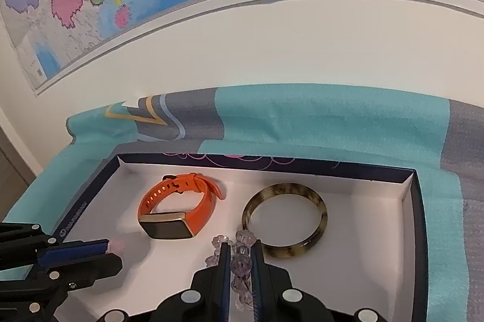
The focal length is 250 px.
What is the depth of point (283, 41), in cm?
20.7
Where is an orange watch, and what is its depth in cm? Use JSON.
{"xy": [160, 225], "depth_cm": 17.9}
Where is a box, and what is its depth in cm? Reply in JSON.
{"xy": [369, 259], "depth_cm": 13.6}
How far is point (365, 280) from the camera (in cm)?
12.8
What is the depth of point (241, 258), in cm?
13.0
